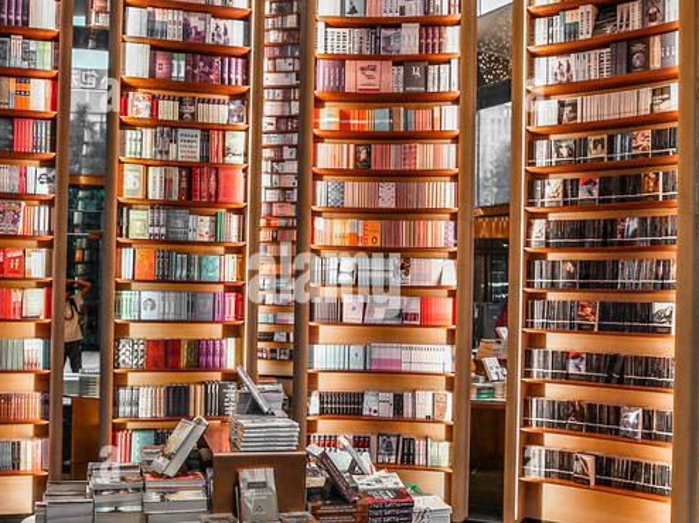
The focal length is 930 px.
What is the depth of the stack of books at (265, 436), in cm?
349.0
